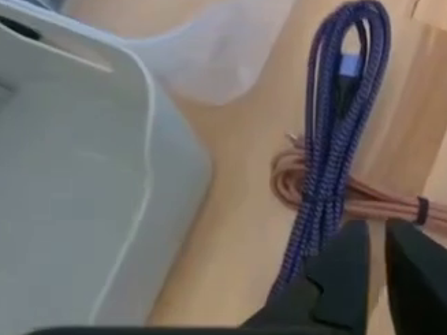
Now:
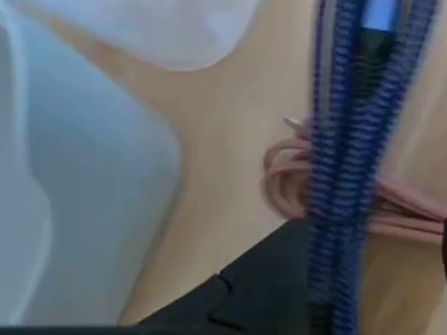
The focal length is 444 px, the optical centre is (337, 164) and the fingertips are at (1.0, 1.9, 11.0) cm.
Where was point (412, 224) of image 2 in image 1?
[374, 204]
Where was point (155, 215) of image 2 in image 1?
[194, 203]
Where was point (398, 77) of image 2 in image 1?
[362, 106]
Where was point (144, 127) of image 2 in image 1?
[193, 140]
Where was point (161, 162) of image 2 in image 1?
[199, 165]
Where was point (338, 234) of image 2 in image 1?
[323, 207]
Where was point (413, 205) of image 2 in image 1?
[375, 191]
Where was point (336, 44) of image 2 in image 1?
[322, 85]
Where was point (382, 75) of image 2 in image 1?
[351, 105]
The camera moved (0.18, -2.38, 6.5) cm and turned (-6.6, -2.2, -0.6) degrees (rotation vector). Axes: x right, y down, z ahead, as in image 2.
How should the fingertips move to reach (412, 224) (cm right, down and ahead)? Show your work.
Same point in image 1: (374, 204)
Lens distortion: small
Without the rotation = (374, 204) rotated by (6.6, 2.2, 0.6) degrees = (391, 153)
Parallax in y = 153 - 224 = -71 px
Pixels from centre = 153 - 164 = -11 px
Depth = (focal length · move down - pixels from centre · move ahead) / parallax = (444 · (-2.38) - (-11) · 6.5) / (-71) = (-1056.72 - (-71.5)) / (-71) = -985.22 / (-71) = 13.9 cm
Right of the camera = (x - centre x) · depth / focal length = (412 - 337) · 13.9 / 444 = 2.3 cm
Down from the camera = (y - centre y) · depth / focal length = (224 - 164) · 13.9 / 444 = 1.9 cm
From the fingertips = (right, down, depth) - fingertips = (2.3, 1.9, 13.9) - (1.0, 1.9, 11.0) = (1.3, 0.0, 2.9) cm
Would the fingertips close on that exact spot? no
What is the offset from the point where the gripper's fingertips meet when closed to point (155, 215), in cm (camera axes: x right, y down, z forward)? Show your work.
Same point in image 1: (194, 203)
Lens distortion: small
Without the rotation = (194, 203) rotated by (6.6, 2.2, 0.6) degrees = (213, 150)
Parallax in y = 150 - 215 = -65 px
Pixels from centre = 150 - 164 = -14 px
Depth = (focal length · move down - pixels from centre · move ahead) / parallax = (444 · (-2.38) - (-14) · 6.5) / (-65) = (-1056.72 - (-91)) / (-65) = -965.72 / (-65) = 14.9 cm
Right of the camera = (x - centre x) · depth / focal length = (155 - 337) · 14.9 / 444 = -6.1 cm
Down from the camera = (y - centre y) · depth / focal length = (215 - 164) · 14.9 / 444 = 1.7 cm
From the fingertips = (right, down, depth) - fingertips = (-6.1, 1.7, 14.9) - (1.0, 1.9, 11.0) = (-7.1, -0.2, 3.9) cm
Would the fingertips close on that exact spot? no
